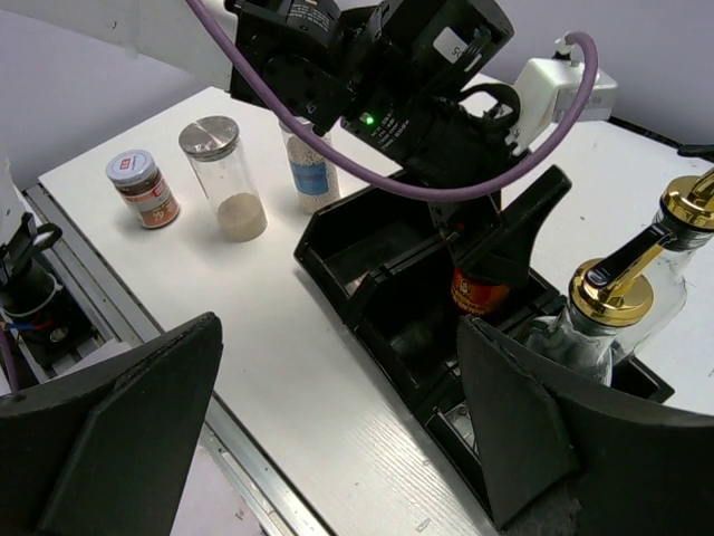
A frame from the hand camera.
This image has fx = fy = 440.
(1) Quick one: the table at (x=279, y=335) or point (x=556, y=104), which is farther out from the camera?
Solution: I think the table at (x=279, y=335).
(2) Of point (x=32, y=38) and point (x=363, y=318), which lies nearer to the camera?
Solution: Closer: point (x=363, y=318)
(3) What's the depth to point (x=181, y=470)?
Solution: 0.116 metres or so.
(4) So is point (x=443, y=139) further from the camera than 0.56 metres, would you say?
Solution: No
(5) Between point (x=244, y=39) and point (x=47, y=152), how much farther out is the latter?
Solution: Just about 0.495 metres.
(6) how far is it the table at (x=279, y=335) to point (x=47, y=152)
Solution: It's about 0.583 metres.
